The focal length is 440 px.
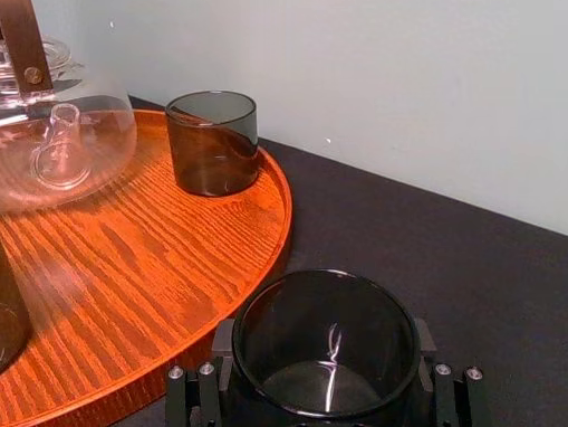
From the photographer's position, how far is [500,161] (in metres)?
0.316

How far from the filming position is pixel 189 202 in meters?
0.331

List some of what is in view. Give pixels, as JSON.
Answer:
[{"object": "smoky dark glass", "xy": [326, 344]}]

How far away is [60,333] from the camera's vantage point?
0.229 metres

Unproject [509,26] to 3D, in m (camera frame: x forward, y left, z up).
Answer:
(0.275, -0.147, 0.122)

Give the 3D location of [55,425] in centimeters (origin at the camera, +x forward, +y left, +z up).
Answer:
(17.6, 8.8, -8.2)

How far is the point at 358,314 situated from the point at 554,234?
202mm

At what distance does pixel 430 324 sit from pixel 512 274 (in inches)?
2.98

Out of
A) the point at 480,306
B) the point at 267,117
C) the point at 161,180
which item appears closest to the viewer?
the point at 480,306

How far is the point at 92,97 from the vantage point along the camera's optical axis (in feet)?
1.028

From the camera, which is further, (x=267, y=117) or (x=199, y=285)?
(x=267, y=117)

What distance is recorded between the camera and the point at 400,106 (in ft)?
1.130

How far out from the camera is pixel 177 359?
0.201 metres

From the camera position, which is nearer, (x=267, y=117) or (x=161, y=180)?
(x=161, y=180)

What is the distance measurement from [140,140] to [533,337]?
35.7 centimetres

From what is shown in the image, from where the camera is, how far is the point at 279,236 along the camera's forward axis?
0.294 meters

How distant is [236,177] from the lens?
0.333 meters

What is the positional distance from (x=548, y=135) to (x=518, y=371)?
16.7 cm
